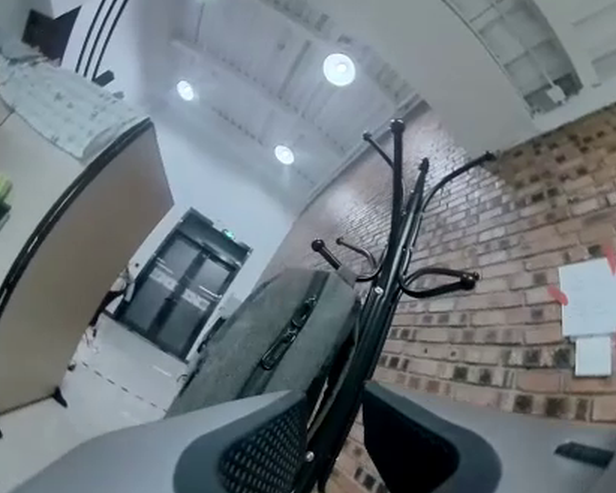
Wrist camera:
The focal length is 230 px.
closer to camera: the point at (257,414) or the point at (525,298)?
=> It's the point at (257,414).
Need the closer of the point at (147,346) and the point at (182,271) to the camera.
=> Looks like the point at (147,346).
What is the true 3D distance from the point at (382,225) to the point at (257,414)? Measure in cm.
=> Best guess: 165.1 cm.
What is the Euclidean distance between the point at (182,271) and the point at (525,298)? Measure in cm.
=> 540.2 cm or so.
From where this photo was taken, how far away is the point at (442,80)? Measure in cm.
=> It's roughly 85.6 cm from the lens.
In this picture, how far from the camera is the point at (382,225)? Measure in cm.
=> I'd say 160.7 cm.
What is the distance between the camera and the point at (504,107)? Measure in cm.
=> It's roughly 76.1 cm from the lens.
